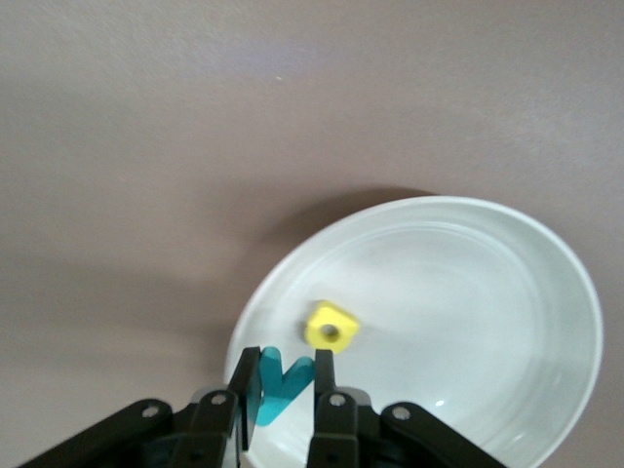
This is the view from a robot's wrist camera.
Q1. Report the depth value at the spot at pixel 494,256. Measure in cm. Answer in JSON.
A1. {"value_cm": 19.7}

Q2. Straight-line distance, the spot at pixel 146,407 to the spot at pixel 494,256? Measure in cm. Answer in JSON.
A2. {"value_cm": 17.3}

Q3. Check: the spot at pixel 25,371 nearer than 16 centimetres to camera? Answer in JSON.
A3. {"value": false}

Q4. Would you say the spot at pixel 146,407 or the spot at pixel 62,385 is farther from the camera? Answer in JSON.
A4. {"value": "spot at pixel 62,385"}

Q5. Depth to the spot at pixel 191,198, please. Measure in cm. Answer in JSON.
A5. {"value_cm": 18.6}

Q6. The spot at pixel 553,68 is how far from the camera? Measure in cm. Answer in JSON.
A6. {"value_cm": 18.2}

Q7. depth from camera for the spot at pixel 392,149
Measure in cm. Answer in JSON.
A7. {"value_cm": 18.7}

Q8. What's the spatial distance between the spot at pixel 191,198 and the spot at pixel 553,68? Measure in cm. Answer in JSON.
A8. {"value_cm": 18.8}

